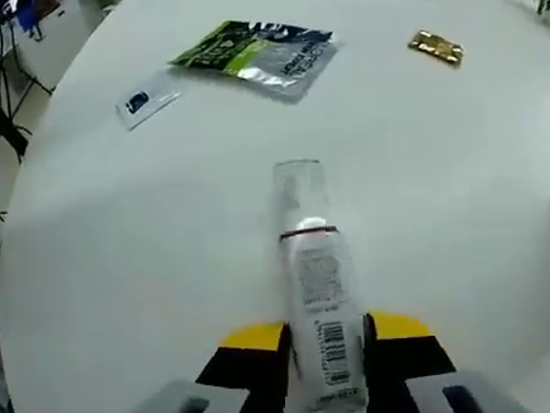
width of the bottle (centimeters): 2.8
